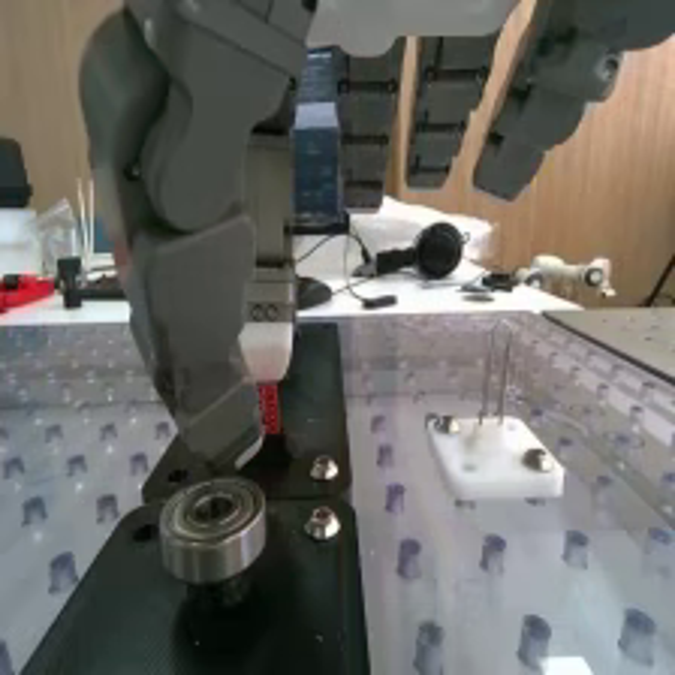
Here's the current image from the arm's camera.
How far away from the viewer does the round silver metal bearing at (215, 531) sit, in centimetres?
Somewhere near 9.0 centimetres.
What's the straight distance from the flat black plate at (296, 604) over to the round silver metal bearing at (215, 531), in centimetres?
~2.2 centimetres
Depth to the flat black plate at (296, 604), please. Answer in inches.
About 3.7 inches from the camera.
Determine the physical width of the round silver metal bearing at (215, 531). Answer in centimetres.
2.3 centimetres, roughly.
